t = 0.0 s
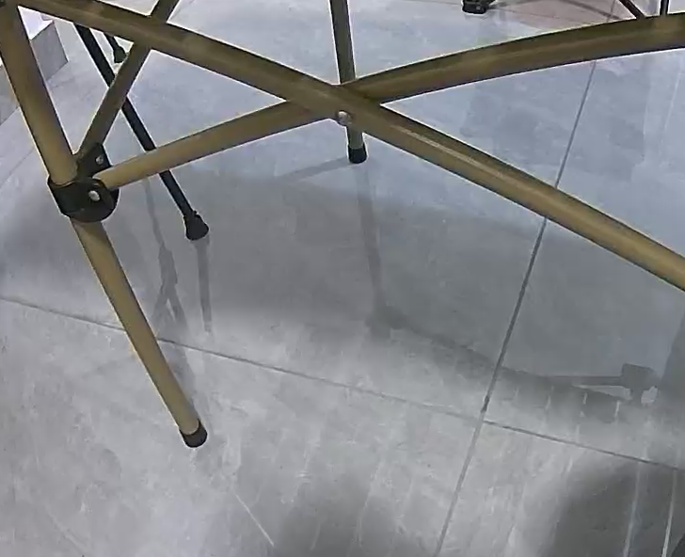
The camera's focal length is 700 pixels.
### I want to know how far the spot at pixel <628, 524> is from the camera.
52.3 cm

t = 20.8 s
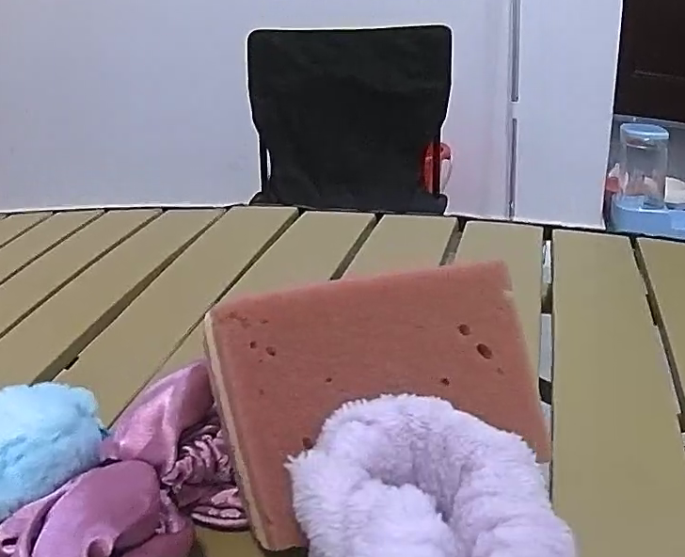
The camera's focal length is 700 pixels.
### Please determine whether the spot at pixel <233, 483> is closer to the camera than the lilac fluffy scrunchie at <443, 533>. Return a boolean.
False

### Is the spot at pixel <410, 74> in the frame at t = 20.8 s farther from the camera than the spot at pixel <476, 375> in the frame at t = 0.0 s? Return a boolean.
True

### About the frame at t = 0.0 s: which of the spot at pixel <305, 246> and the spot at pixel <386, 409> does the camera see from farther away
The spot at pixel <305, 246>

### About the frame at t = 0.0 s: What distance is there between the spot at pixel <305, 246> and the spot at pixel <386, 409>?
24.0 cm

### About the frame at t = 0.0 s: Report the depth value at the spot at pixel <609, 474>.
55.8 cm

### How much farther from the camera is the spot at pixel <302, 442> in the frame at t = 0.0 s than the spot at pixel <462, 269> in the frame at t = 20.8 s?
40.3 cm

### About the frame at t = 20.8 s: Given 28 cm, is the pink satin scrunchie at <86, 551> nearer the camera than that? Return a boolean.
True

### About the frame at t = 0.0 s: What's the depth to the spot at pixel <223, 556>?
56.2 cm

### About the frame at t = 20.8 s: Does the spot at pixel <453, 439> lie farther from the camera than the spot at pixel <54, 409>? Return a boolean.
False

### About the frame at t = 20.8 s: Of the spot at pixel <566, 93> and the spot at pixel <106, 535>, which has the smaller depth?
The spot at pixel <106, 535>

